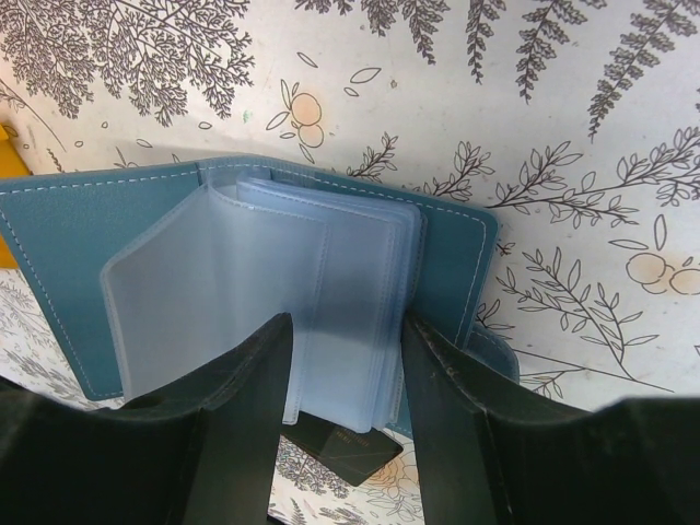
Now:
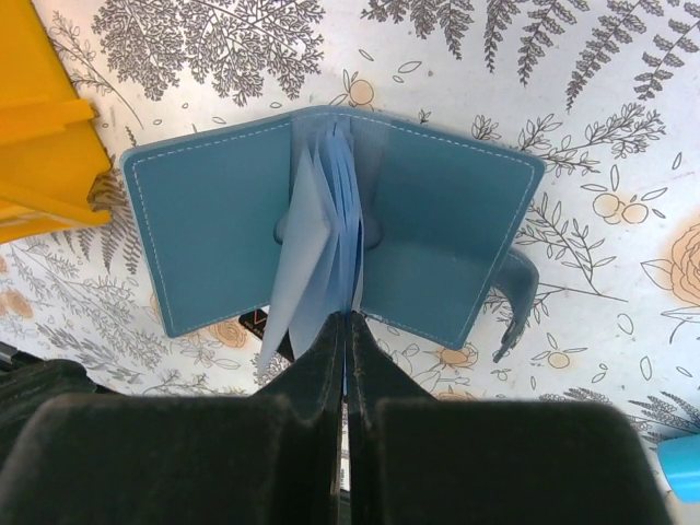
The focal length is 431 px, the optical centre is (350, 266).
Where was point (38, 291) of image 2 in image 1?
[0, 319]
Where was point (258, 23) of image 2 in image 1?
[170, 19]
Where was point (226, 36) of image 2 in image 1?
[136, 38]
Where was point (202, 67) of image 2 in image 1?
[115, 77]
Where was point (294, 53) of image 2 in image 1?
[218, 58]
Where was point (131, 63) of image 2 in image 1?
[38, 73]
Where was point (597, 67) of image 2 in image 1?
[638, 73]
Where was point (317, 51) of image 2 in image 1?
[246, 56]
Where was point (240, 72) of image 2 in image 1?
[158, 84]
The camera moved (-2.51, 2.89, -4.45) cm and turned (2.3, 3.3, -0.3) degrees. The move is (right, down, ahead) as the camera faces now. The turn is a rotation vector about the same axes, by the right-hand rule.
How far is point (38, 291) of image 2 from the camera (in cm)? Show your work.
In image 1: (0, 319)
Lens distortion: small
With the camera's turn undone = (0, 319) rotated by (-2.3, -3.3, 0.3) degrees = (-46, 338)
Parallax in x = -46 − 38 = -84 px
Pixels from centre = -46 − 350 = -396 px
Depth = (focal length × move right − pixels from centre × move ahead) ÷ parallax = (431 × (-2.51) − (-396) × (-4.45)) ÷ (-84) = (-1081.81 − 1762.2) ÷ (-84) = -2844.01 ÷ (-84) = 33.9 cm
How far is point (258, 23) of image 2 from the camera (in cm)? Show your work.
In image 1: (170, 19)
Lens distortion: small
With the camera's turn undone = (170, 19) rotated by (-2.3, -3.3, 0.3) degrees = (146, 34)
Parallax in x = 146 − 258 = -112 px
Pixels from centre = 146 − 350 = -204 px
Depth = (focal length × move right − pixels from centre × move ahead) ÷ parallax = (431 × (-2.51) − (-204) × (-4.45)) ÷ (-112) = (-1081.81 − 907.8) ÷ (-112) = -1989.61 ÷ (-112) = 17.8 cm
